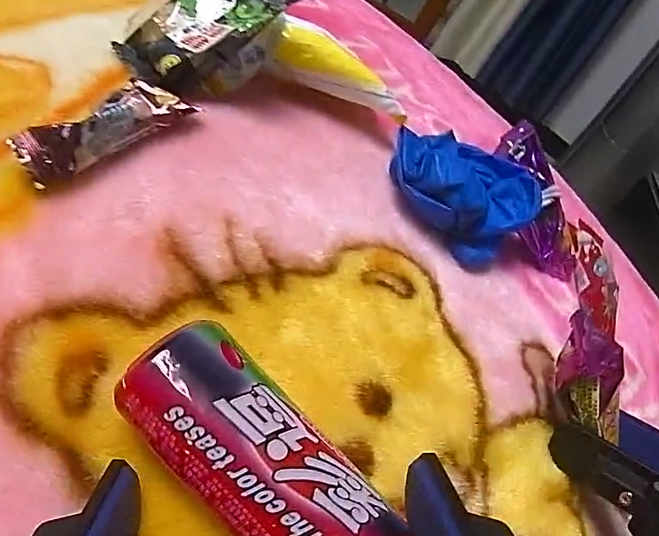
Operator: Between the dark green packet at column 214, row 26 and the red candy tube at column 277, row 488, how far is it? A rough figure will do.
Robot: about 0.19 m
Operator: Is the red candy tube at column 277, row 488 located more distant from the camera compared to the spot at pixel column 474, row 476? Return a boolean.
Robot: false
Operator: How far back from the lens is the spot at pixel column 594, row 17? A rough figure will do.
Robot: about 1.78 m
